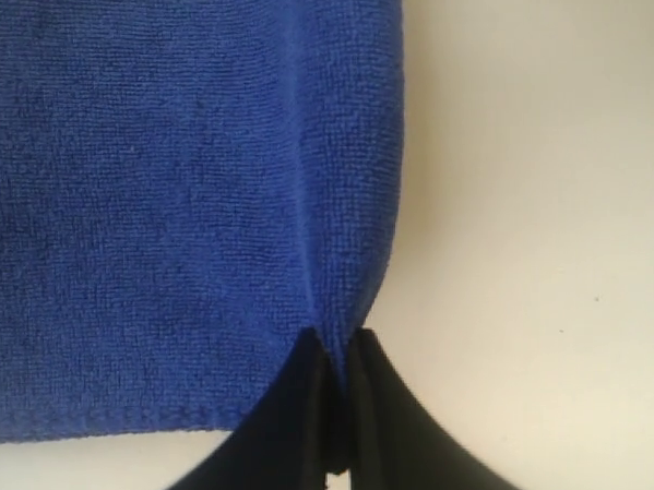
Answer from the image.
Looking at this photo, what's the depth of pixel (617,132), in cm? 18.1 cm.
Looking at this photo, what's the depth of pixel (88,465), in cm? 16.2 cm.
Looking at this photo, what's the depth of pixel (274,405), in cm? 8.5 cm.
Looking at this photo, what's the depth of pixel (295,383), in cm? 9.2 cm.
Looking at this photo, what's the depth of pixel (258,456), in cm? 7.2 cm.
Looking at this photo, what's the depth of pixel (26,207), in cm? 15.5 cm.
